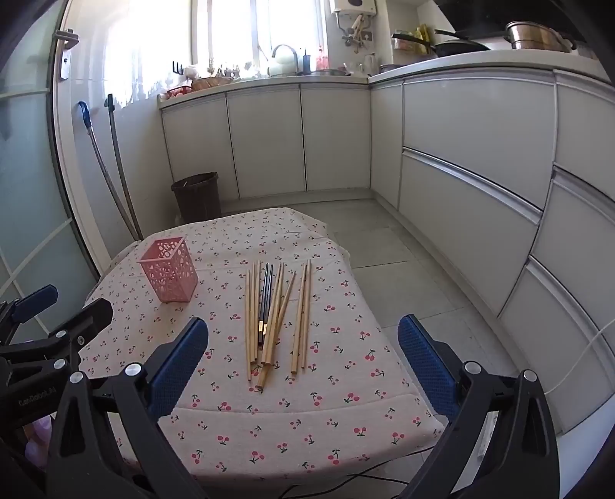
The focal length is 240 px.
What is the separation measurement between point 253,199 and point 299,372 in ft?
4.116

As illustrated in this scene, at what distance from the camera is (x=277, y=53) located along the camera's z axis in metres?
1.146

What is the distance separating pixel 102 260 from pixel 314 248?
606 millimetres

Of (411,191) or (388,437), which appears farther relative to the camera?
(411,191)

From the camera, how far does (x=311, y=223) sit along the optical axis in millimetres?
681

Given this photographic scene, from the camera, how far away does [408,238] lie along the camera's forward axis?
1.040 metres

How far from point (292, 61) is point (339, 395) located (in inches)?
72.18

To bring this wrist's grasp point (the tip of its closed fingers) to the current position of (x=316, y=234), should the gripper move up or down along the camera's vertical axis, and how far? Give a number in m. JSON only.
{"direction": "up", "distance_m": 0.082}

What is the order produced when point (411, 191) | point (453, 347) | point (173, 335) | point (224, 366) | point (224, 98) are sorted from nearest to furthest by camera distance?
point (224, 366) < point (173, 335) < point (453, 347) < point (411, 191) < point (224, 98)

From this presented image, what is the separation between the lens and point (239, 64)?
1.362 metres

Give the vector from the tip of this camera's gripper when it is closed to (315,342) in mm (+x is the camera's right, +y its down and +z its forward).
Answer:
(16, 88, 184)

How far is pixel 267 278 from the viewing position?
1.449ft

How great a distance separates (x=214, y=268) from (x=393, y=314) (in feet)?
1.722

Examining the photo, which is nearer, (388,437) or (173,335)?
(388,437)

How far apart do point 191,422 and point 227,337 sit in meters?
0.144

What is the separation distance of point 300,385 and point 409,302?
22.31 inches

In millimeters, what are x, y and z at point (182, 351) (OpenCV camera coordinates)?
(-49, 40, 81)

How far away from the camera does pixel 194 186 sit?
39.76 inches

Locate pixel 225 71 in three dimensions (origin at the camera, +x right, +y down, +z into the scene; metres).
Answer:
(-0.612, -1.431, 1.372)

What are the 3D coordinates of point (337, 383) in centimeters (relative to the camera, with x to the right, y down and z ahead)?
(4.2, 15.9, 25.7)

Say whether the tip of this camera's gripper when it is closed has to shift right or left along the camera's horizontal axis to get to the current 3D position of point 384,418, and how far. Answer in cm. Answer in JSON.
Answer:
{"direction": "right", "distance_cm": 9.0}

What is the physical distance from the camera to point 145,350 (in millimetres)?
295

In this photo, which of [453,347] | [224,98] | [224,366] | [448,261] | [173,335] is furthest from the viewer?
[224,98]

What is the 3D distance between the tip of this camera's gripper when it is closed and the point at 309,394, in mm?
177

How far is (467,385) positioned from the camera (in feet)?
0.184

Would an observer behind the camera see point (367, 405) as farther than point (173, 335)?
No

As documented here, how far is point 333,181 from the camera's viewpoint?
4.554 ft
